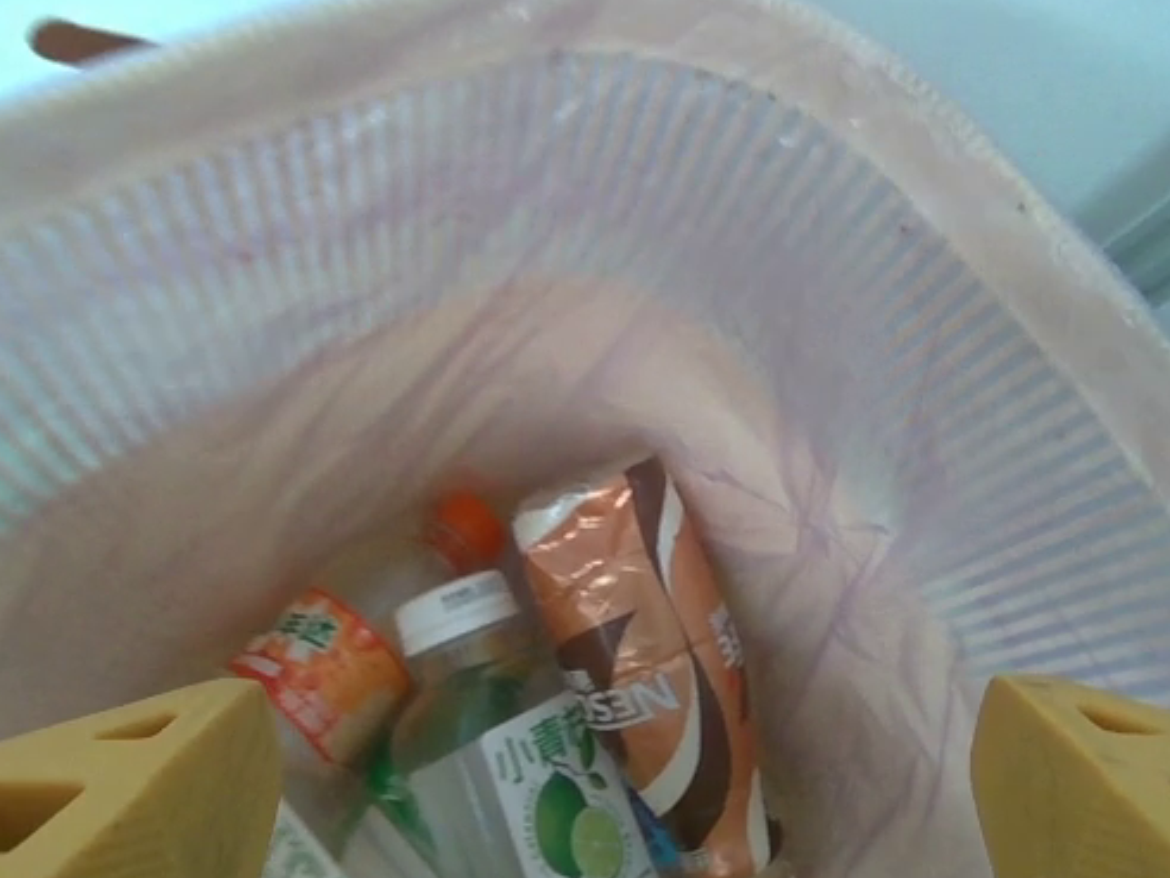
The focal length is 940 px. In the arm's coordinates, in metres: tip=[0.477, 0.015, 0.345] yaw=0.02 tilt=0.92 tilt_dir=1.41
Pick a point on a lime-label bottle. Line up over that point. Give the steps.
Lime-label bottle: at (536, 803)
Spot straight below the gripper: (465, 788)
Error right in the image ≈ 0.022 m
Error up in the image ≈ -0.004 m
Image right, in the arm's axes = (cos(yaw), sin(yaw)) = (cos(0.02), sin(0.02)) = (1.000, 0.020)
Image up, in the arm's axes = (-sin(yaw), cos(yaw)) = (-0.020, 1.000)
Move = error right × image right + error up × image up = 0.022 × (1.000, 0.020) + (-0.004) × (-0.020, 1.000) = (0.022, -0.004) m
Goal = tip + move = (0.477, 0.015) + (0.022, -0.004) = (0.499, 0.011) m
Distance to move = √(0.022² + (-0.004)²) = 0.022 m
Lined up before the move (within 0.02 m)? 0.022 ≥ 0.02, so no
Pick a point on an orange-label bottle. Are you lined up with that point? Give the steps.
Orange-label bottle: at (322, 672)
Spot straight below the gripper: (465, 788)
Error right in the image ≈ -0.048 m
Error up in the image ≈ 0.035 m
Image right, in the arm's axes = (cos(yaw), sin(yaw)) = (cos(0.02), sin(0.02)) = (1.000, 0.020)
Image up, in the arm's axes = (-sin(yaw), cos(yaw)) = (-0.020, 1.000)
Move = error right × image right + error up × image up = -0.048 × (1.000, 0.020) + 0.035 × (-0.020, 1.000) = (-0.049, 0.034) m
Goal = tip + move = (0.477, 0.015) + (-0.049, 0.034) = (0.428, 0.049) m
Distance to move = √((-0.049)² + 0.034²) = 0.060 m
Lined up (within 0.02 m)? 0.060 ≥ 0.02, so no
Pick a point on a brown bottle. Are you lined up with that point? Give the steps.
Brown bottle: at (643, 672)
Spot straight below the gripper: (465, 788)
Error right in the image ≈ 0.050 m
Error up in the image ≈ 0.032 m
Image right, in the arm's axes = (cos(yaw), sin(yaw)) = (cos(0.02), sin(0.02)) = (1.000, 0.020)
Image up, in the arm's axes = (-sin(yaw), cos(yaw)) = (-0.020, 1.000)
Move = error right × image right + error up × image up = 0.050 × (1.000, 0.020) + 0.032 × (-0.020, 1.000) = (0.049, 0.033) m
Goal = tip + move = (0.477, 0.015) + (0.049, 0.033) = (0.526, 0.048) m
Distance to move = √(0.049² + 0.033²) = 0.059 m
Lined up (within 0.02 m)? 0.059 ≥ 0.02, so no
